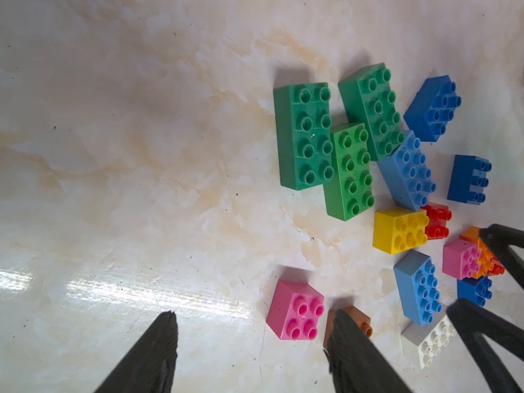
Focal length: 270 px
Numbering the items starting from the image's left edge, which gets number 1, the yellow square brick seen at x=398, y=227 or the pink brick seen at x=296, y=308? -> the pink brick
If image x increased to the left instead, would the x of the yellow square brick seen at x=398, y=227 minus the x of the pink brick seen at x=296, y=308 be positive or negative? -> negative
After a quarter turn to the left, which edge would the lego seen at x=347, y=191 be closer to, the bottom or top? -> top
